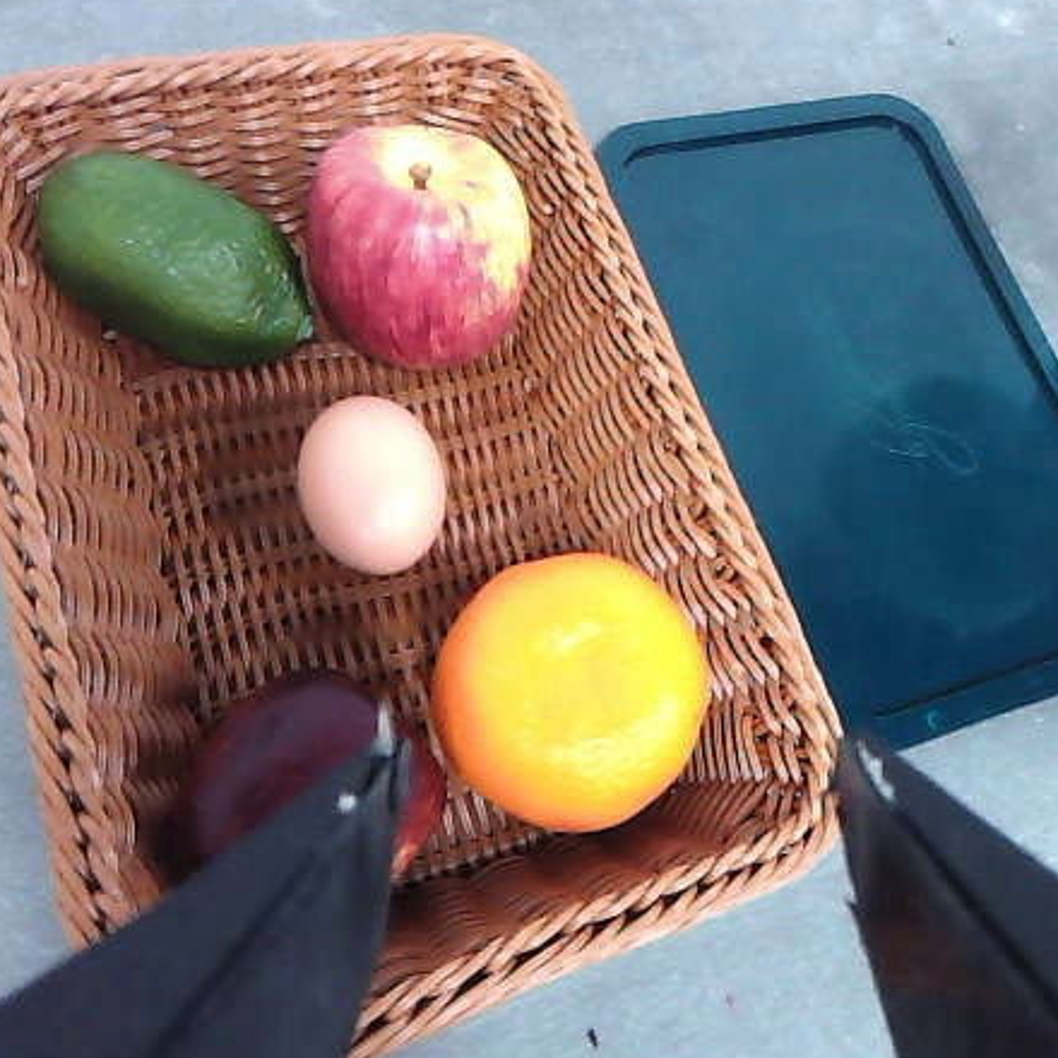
In a mirrored, selfie-style preview of this shot, which way from the egg near (369, 465) is the green fruit near (150, 244): left or right?
right
To reach the green fruit near (150, 244) starting at the apple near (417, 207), which would be the wrong way to move in the image, right or left?
right
If the basket near (171, 585) must end up exactly halfway across the photo, which way does it travel, left or right?
right
After a quarter turn clockwise of the image, which of the apple or the egg near (369, 465) lies closer to the right edge?
the apple
If an object sitting exactly at the photo's centre swapped places with the egg near (369, 465), which way would the egg near (369, 465) move, left or right?
right
Scanning upward from the bottom edge of the image, which of the apple or the egg near (369, 465) do you hit last?
the apple
